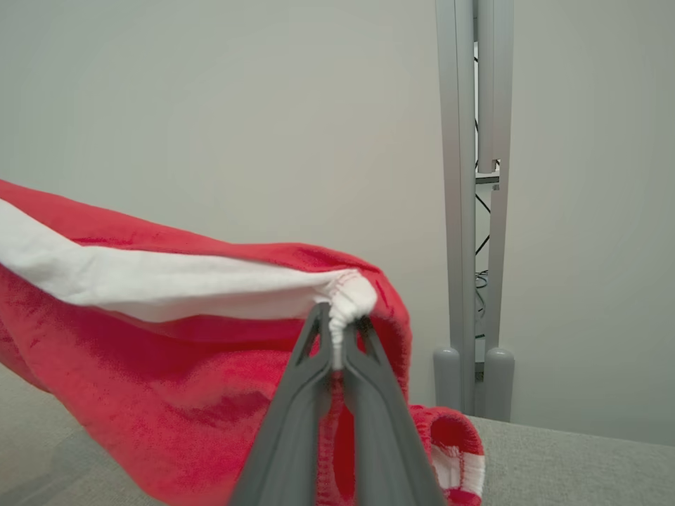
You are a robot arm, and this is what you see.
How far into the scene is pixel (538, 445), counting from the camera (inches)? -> 8.6 inches.
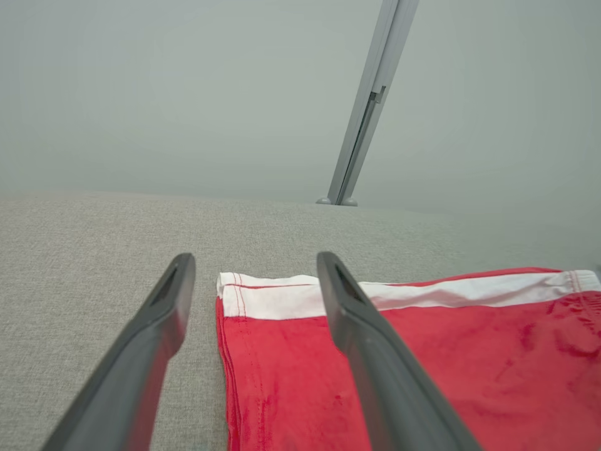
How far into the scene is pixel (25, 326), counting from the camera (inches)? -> 7.3 inches.
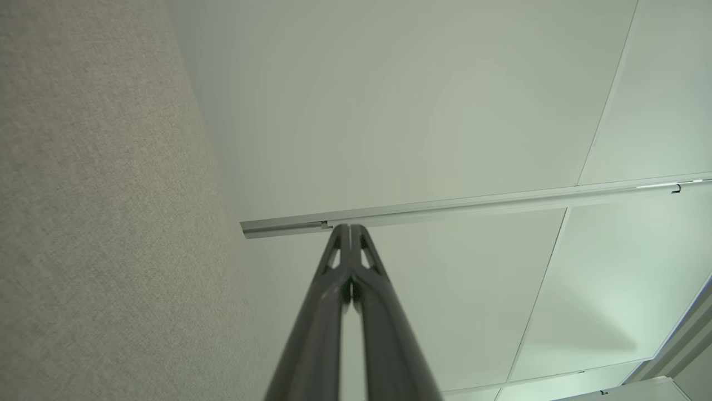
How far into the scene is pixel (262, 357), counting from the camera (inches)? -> 17.2 inches.
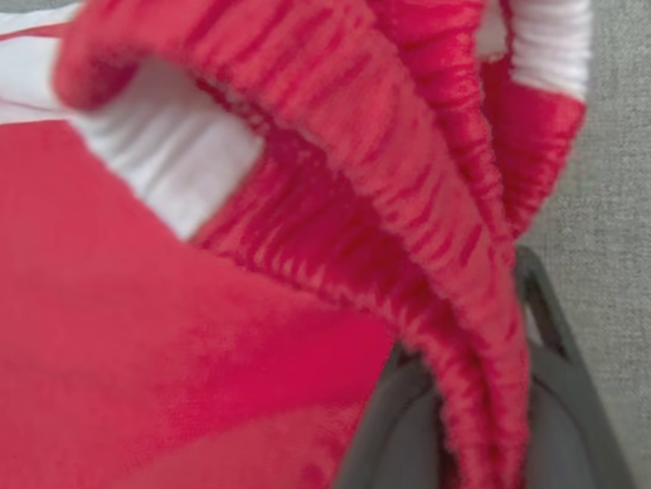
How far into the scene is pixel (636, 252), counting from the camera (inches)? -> 5.4 inches.
